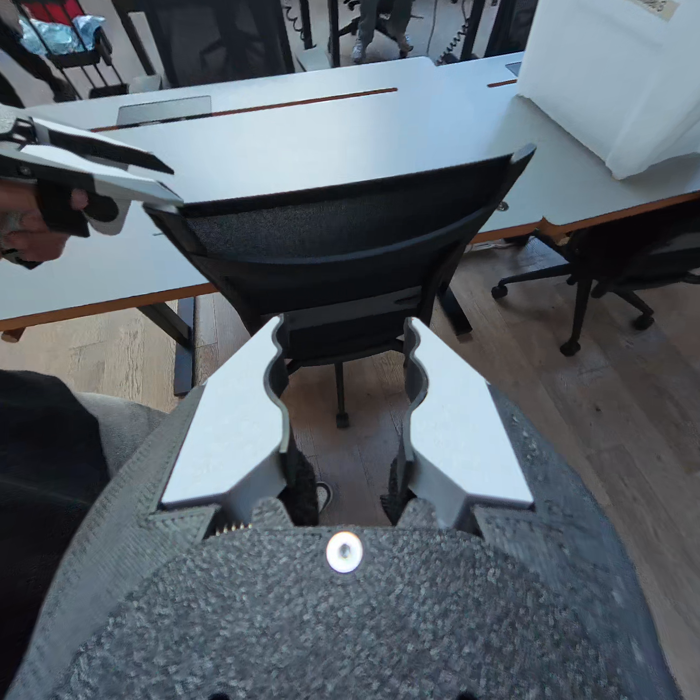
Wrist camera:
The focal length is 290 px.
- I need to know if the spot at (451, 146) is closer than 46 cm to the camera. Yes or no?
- no
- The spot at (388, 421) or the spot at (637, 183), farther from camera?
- the spot at (388, 421)
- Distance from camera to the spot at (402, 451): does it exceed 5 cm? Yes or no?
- yes
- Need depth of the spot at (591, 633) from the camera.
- 4.3 cm
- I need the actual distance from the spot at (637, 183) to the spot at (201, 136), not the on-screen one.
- 110.6 cm
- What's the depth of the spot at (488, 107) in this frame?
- 85.8 cm
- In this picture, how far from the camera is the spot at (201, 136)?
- 77.9 cm
